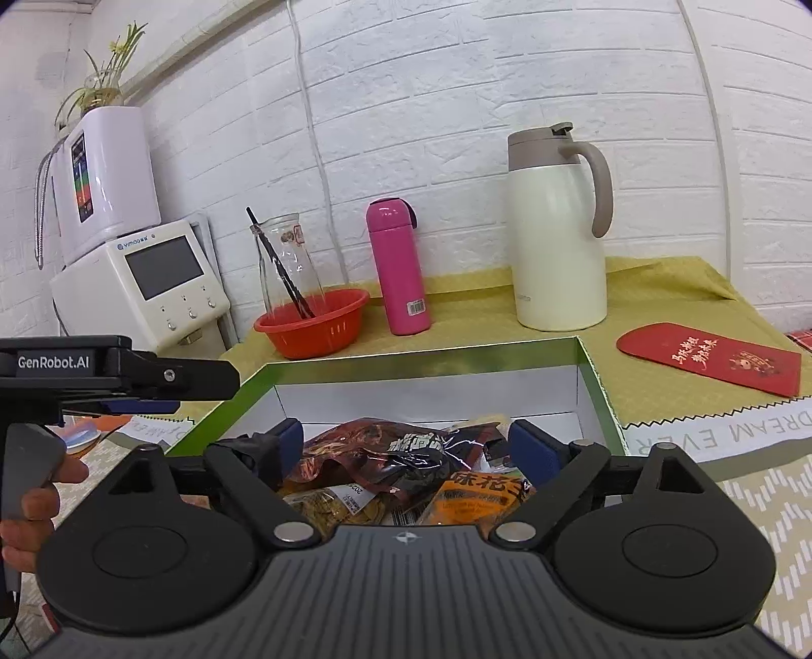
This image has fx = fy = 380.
Operator: the pink bottle broader than 2 inches
Robot: yep
Operator: How far into the scene is the white appliance near 102,168, counting from the camera?
Robot: I'd estimate 19.5 inches.
Operator: Compute the norm of the vector from the cream thermos jug near 556,218 to the white appliance near 102,168.
Robot: Estimated: 30.9 inches.
Operator: Pick the farther one: the cream thermos jug or the green-rimmed box.
Robot: The cream thermos jug, it's more distant.
